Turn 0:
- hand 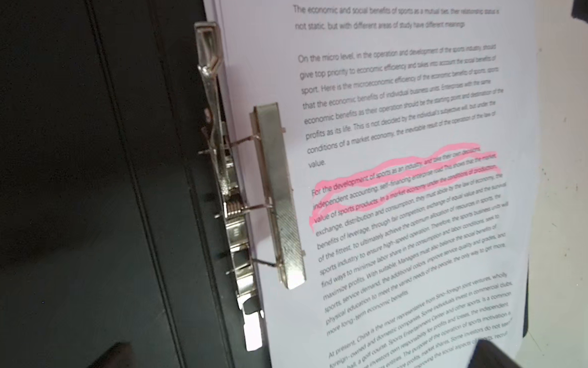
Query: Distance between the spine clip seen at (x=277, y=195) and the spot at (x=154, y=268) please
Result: 2.3 inches
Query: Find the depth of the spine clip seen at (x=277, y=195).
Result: 5.1 inches
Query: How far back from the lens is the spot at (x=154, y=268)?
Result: 5.4 inches
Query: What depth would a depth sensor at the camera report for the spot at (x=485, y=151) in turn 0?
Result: 8.6 inches
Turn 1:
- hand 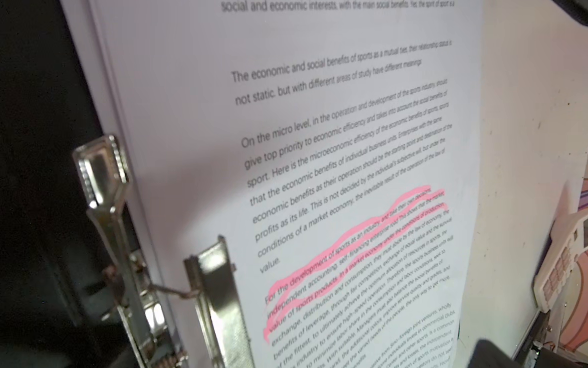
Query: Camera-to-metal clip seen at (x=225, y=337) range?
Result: 3.7 inches
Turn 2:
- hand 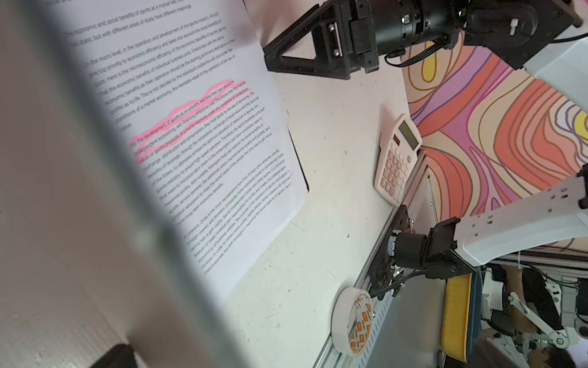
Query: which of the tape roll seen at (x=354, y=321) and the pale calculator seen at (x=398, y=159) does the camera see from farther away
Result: The pale calculator
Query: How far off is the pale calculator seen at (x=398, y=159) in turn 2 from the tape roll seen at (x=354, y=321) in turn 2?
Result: 11.5 inches
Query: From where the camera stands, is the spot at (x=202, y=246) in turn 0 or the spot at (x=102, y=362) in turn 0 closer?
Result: The spot at (x=102, y=362) in turn 0
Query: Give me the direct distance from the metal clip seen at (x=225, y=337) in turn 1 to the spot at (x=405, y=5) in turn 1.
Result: 5.8 inches
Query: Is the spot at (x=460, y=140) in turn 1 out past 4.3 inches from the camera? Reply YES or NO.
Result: YES
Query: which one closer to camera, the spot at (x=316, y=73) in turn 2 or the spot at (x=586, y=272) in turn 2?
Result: The spot at (x=316, y=73) in turn 2
